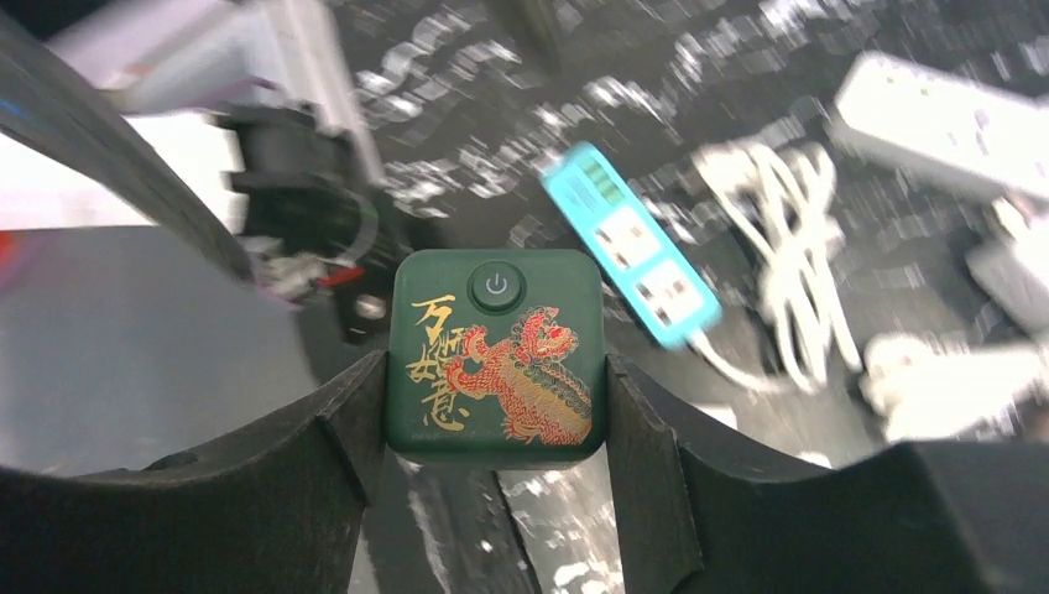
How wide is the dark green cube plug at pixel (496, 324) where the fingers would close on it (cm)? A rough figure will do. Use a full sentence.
The width of the dark green cube plug at pixel (496, 324) is 5 centimeters.
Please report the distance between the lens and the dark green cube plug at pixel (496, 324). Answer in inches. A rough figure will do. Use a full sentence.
Looking through the camera, the dark green cube plug at pixel (496, 324) is about 5 inches away.
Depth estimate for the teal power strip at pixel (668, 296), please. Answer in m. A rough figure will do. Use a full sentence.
The camera sees the teal power strip at pixel (668, 296) at a depth of 0.37 meters.
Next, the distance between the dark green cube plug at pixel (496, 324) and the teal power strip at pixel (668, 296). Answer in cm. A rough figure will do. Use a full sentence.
distance from the dark green cube plug at pixel (496, 324) to the teal power strip at pixel (668, 296) is roughly 25 centimeters
